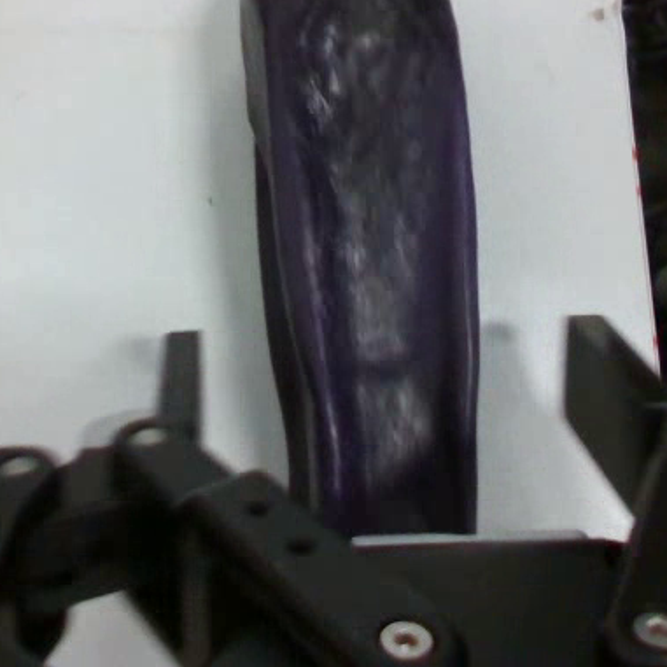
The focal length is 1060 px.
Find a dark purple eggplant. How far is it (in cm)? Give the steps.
Location: (349, 30)
Opposite edges: (260, 233), (473, 215)
Apparent size = sqrt((473 - 260)^2 + (233 - 215)^2) = 214 px
Real size: about 4.1 cm
Distance from the camera = focal length * real size / apparent size = 1060 * 4.1 / 214 = 20.3 cm
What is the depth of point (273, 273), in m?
0.206
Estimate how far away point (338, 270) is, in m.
0.196
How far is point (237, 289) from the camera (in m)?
0.222
